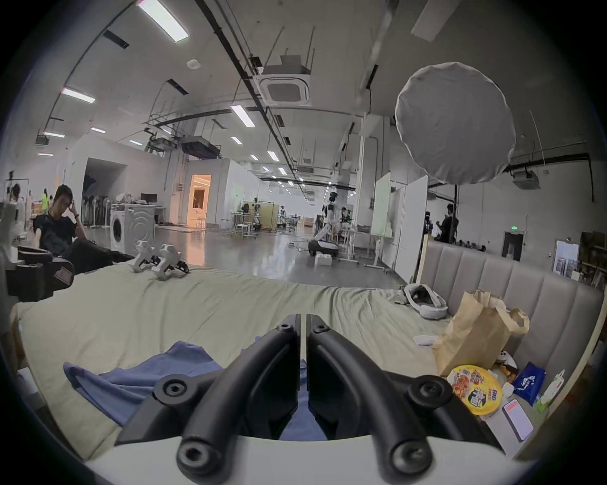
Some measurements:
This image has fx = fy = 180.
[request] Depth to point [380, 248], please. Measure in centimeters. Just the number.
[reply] 409.8
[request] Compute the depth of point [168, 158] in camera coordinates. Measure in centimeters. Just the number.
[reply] 538.2
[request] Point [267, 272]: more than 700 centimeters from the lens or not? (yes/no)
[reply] no
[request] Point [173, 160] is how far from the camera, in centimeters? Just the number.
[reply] 545.0
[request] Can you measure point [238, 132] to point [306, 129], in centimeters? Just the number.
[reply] 271.6
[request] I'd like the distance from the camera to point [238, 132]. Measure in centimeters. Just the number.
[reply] 603.9
